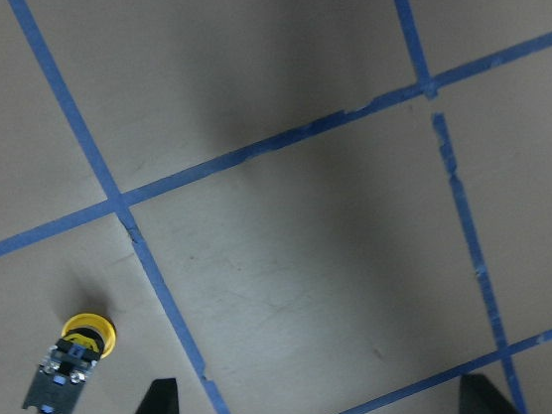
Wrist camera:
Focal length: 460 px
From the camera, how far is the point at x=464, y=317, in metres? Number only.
0.381
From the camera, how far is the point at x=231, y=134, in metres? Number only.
0.331
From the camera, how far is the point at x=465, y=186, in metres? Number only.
0.356
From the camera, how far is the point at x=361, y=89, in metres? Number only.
0.333
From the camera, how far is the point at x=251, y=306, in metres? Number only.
0.361
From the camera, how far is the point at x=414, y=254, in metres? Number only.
0.364
